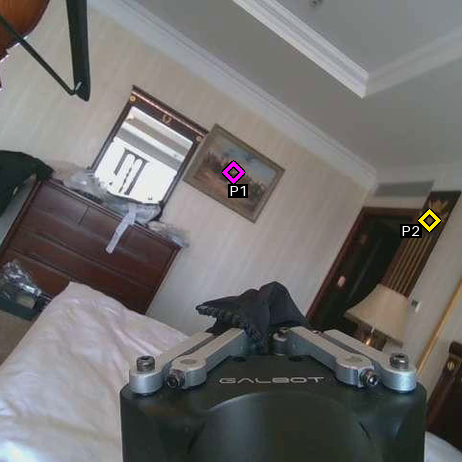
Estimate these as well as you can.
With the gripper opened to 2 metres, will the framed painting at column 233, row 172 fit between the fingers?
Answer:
yes
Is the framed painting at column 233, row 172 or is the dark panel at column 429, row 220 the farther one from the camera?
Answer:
framed painting
